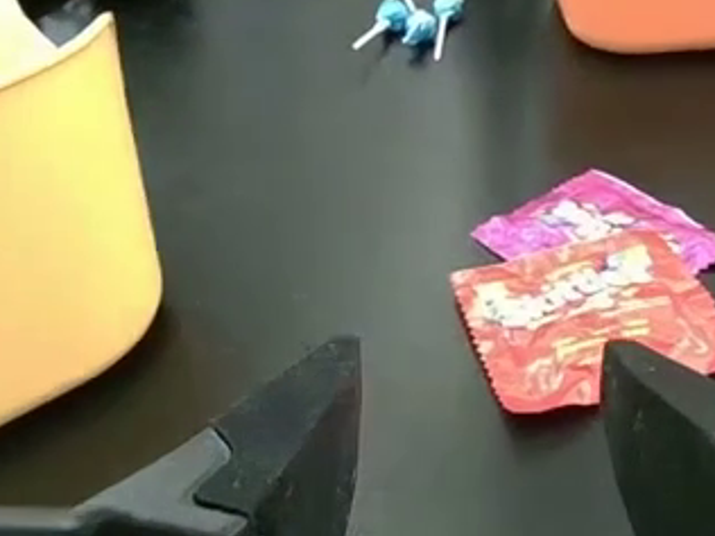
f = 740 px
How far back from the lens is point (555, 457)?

about 22.1 centimeters

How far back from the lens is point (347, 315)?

about 28.3 centimeters

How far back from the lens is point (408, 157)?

about 36.5 centimeters

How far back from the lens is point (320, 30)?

about 51.2 centimeters

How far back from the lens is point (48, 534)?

about 3.7 centimeters

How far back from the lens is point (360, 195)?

about 34.6 centimeters

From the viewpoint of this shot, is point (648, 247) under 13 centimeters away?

nope

